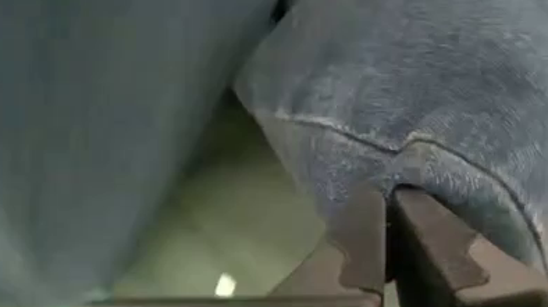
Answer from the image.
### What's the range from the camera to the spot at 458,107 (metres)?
about 0.120 metres

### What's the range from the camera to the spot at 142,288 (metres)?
about 0.318 metres

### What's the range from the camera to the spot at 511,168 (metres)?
about 0.107 metres

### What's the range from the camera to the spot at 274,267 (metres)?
about 0.301 metres

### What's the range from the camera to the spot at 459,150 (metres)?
about 0.108 metres

